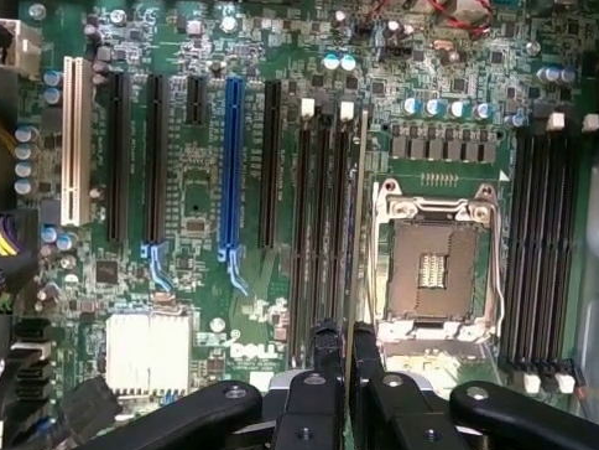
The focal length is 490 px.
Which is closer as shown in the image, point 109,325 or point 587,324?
point 109,325

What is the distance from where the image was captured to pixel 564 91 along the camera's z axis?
273 millimetres

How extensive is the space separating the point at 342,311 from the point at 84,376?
14.9 centimetres

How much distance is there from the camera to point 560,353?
0.942 feet

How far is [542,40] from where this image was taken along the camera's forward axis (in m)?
0.27

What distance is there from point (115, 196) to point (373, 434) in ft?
0.65

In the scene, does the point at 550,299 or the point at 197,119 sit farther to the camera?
the point at 550,299

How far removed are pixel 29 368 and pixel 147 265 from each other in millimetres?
83

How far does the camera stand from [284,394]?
0.375 feet

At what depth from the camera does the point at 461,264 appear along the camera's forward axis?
28.0 centimetres

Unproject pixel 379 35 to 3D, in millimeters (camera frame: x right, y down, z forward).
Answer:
(44, -104, 263)

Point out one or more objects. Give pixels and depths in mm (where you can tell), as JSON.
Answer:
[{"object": "processor socket", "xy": [435, 268], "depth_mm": 280}, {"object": "motherboard", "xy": [199, 192], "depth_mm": 268}, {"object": "silver heatsink", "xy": [150, 352], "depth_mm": 267}, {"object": "thin ram", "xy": [359, 198]}]

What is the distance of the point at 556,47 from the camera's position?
10.65 inches

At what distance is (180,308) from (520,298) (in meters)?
0.20

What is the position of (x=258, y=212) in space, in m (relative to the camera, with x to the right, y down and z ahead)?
(-0.023, -0.007, 0.271)

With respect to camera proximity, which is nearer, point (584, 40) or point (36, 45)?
point (36, 45)

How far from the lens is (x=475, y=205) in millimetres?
274

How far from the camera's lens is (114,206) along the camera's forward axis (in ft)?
0.84
